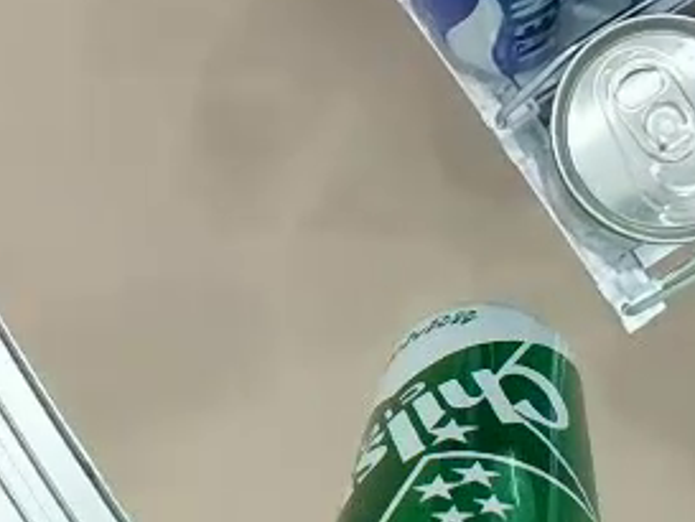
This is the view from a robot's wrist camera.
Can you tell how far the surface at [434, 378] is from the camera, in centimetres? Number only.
16.8
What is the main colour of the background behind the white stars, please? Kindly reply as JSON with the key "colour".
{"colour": "green"}
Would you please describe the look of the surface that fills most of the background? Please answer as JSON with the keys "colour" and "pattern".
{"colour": "beige-brown", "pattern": "mostly plain"}
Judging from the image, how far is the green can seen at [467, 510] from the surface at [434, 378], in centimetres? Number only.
4.7
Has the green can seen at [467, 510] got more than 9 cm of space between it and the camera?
yes
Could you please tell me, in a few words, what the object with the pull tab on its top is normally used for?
Holding a drink
